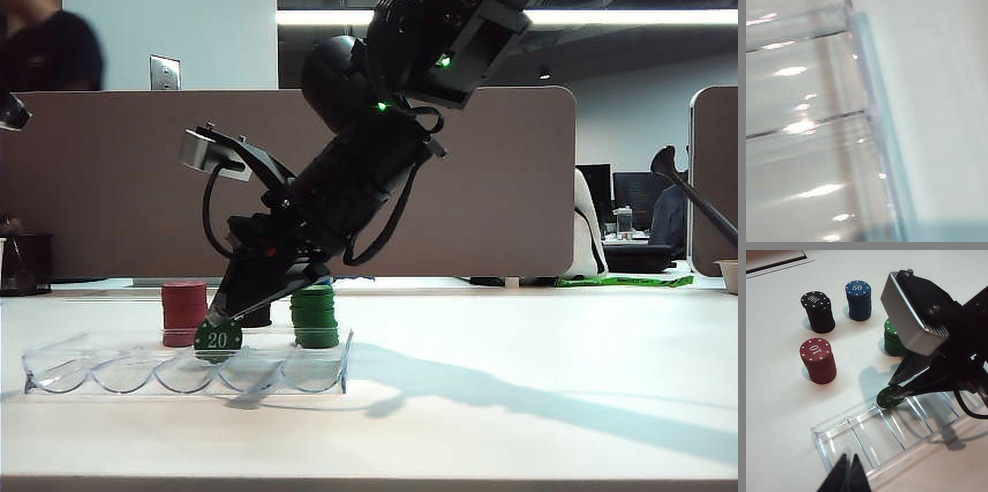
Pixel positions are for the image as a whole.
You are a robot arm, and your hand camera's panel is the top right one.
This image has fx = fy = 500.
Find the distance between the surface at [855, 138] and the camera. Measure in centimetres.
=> Close to 16.1 centimetres.
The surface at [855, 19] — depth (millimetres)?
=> It's about 178 millimetres away.
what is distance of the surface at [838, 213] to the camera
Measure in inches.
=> Looks like 6.0 inches.
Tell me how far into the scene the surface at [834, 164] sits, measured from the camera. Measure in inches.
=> Estimated at 6.2 inches.
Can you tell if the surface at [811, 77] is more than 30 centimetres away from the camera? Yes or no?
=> no
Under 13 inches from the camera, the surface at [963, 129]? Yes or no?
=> yes
